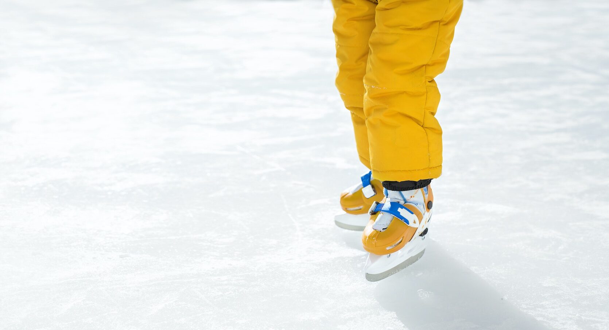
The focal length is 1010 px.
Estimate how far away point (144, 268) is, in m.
2.20
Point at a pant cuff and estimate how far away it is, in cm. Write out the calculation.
Position in the image: (407, 174)
Endpoints: (372, 176), (441, 173)
Span in pixels = √((441 - 372)² + (176 - 173)²) = 69 px
True span ≈ 14.7 cm
Distance = focal length × true span / span in pixels = 1010 × 14.7 / 69 = 215.2 cm
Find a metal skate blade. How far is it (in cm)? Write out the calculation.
Position in the image: (394, 268)
Endpoints: (368, 280), (424, 252)
Span in pixels = √((424 - 368)² + (280 - 252)²) = 63 px
True span ≈ 13.3 cm
Distance = focal length × true span / span in pixels = 1010 × 13.3 / 63 = 213.2 cm
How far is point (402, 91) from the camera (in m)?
2.10
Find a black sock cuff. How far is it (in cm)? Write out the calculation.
Position in the image: (406, 184)
Endpoints: (382, 186), (430, 182)
Span in pixels = √((430 - 382)² + (186 - 182)²) = 48 px
True span ≈ 10.3 cm
Distance = focal length × true span / span in pixels = 1010 × 10.3 / 48 = 216.7 cm
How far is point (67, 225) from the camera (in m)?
2.43
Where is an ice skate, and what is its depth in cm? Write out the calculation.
Position in the image: (397, 232)
Endpoints: (371, 280), (427, 186)
Span in pixels = √((427 - 371)² + (280 - 186)²) = 109 px
True span ≈ 23.5 cm
Distance = focal length × true span / span in pixels = 1010 × 23.5 / 109 = 217.8 cm
